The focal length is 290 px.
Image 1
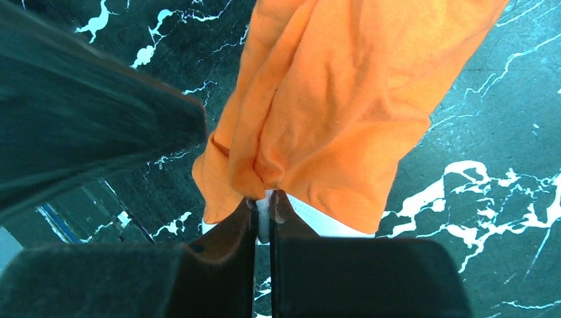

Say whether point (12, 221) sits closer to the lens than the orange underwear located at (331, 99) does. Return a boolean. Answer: False
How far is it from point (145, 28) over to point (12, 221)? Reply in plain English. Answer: The direct distance between point (145, 28) and point (12, 221) works out to 21.6 cm.
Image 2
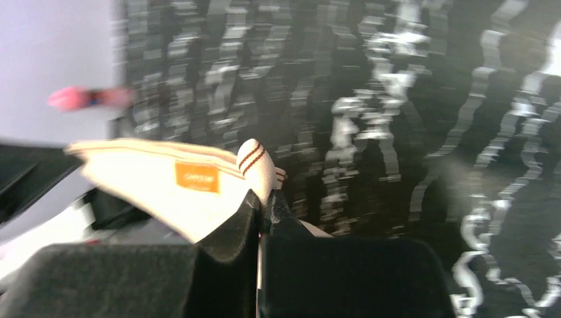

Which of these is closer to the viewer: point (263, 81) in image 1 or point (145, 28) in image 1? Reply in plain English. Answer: Checking point (263, 81) in image 1 against point (145, 28) in image 1, the one with less depth is point (263, 81) in image 1.
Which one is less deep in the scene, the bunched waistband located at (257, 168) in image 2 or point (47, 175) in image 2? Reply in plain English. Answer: Of the bunched waistband located at (257, 168) in image 2 and point (47, 175) in image 2, the camera is closer to the bunched waistband located at (257, 168) in image 2.
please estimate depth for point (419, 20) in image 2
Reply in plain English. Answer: The estimated depth of point (419, 20) in image 2 from the camera is 23.1 cm.
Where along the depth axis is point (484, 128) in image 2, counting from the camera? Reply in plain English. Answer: The z-distance from the camera to point (484, 128) in image 2 is 21.4 cm.
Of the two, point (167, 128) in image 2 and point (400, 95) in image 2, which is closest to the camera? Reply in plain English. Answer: When point (167, 128) in image 2 and point (400, 95) in image 2 are compared by distance to the camera, the closer is point (400, 95) in image 2.
